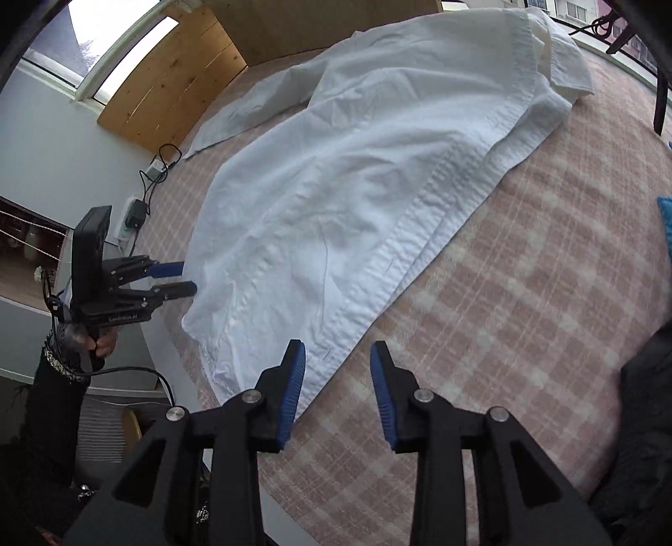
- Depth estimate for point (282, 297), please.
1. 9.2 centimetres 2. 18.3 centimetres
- 2
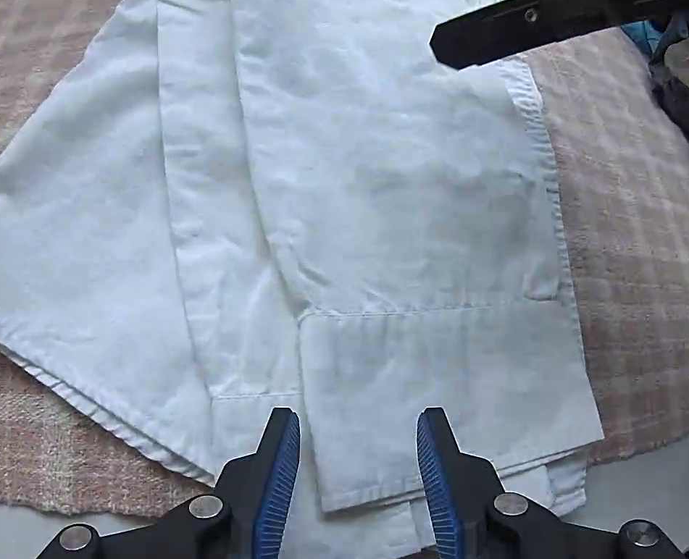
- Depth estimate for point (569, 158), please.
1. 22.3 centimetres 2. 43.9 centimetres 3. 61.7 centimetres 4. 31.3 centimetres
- 1
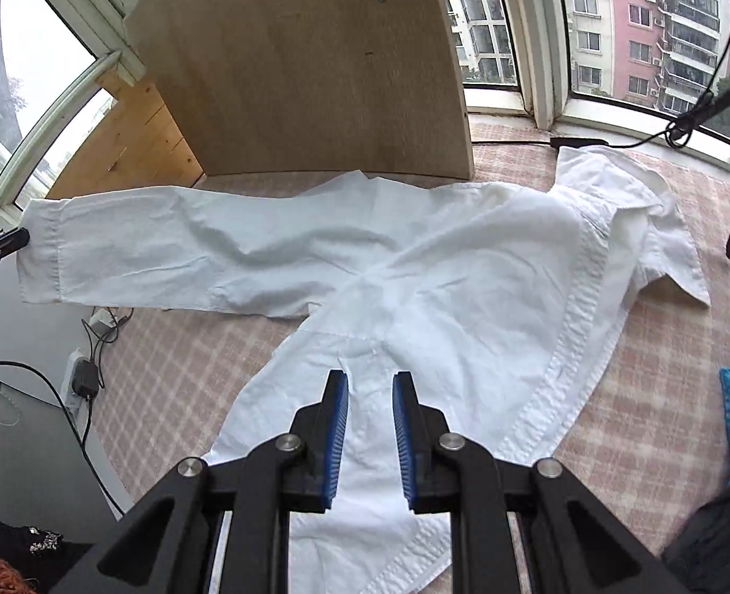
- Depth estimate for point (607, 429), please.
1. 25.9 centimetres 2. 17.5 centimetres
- 2
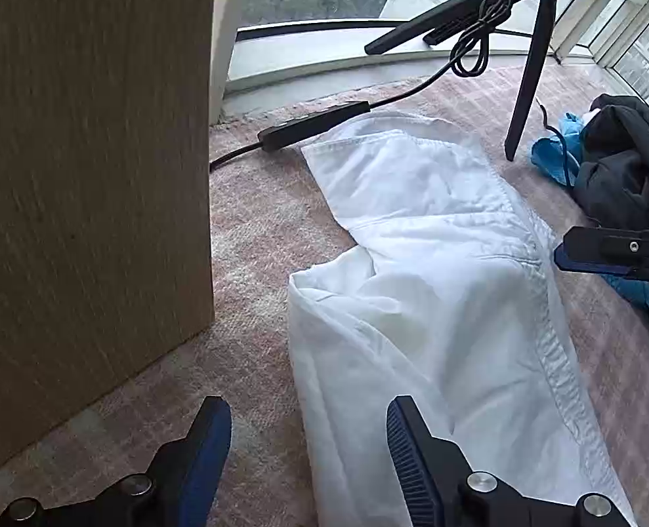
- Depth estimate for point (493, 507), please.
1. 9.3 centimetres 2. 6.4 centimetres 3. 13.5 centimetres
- 2
